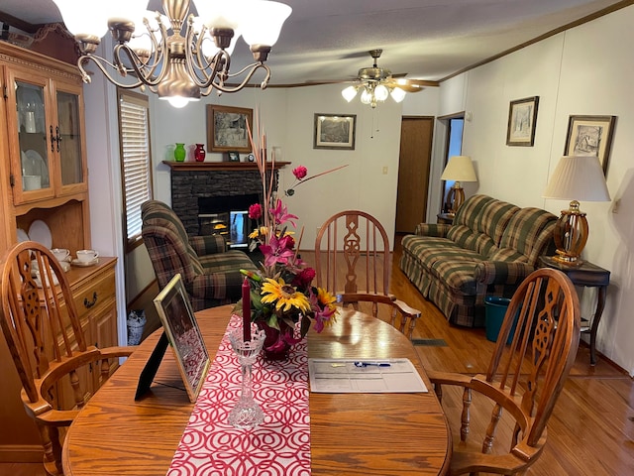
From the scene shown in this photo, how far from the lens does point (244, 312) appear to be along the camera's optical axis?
52.7 inches

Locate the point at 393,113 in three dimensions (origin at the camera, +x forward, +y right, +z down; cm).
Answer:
(646, 104, -168)

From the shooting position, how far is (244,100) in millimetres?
6078

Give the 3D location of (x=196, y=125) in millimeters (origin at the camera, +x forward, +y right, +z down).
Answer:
(5625, -1415, -1321)

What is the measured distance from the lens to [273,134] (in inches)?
257

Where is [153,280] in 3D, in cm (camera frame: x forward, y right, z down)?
(496, -170, 44)

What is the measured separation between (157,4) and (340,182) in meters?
4.47

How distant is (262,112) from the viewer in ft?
21.0

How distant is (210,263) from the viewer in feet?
14.0

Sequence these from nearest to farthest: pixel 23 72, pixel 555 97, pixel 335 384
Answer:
pixel 335 384 → pixel 23 72 → pixel 555 97

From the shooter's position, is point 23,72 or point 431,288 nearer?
point 23,72

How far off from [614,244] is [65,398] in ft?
11.6

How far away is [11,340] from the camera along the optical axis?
1420 millimetres

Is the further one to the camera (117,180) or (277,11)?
(117,180)

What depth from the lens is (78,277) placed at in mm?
2359

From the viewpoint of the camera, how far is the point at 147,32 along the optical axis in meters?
1.85

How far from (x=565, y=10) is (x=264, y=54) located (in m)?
2.87

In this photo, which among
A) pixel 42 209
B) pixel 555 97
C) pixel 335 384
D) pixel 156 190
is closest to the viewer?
pixel 335 384

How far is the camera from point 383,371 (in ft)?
5.26

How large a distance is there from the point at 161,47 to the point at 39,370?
115 centimetres

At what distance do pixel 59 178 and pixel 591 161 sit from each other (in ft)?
10.7

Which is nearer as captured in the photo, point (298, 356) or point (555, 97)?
point (298, 356)

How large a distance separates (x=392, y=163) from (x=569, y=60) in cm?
286
